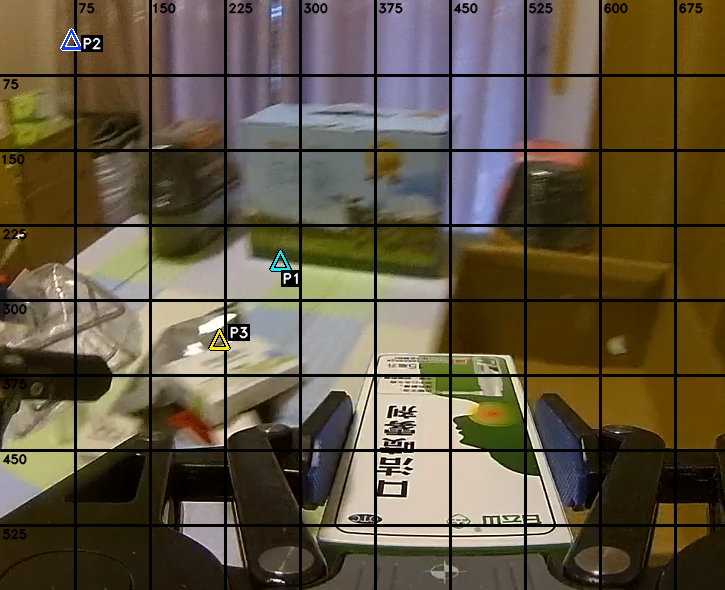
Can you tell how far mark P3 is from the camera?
0.560 metres.
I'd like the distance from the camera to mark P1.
0.775 metres.
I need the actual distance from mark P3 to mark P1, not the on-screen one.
0.237 metres.
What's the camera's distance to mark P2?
1.726 metres.
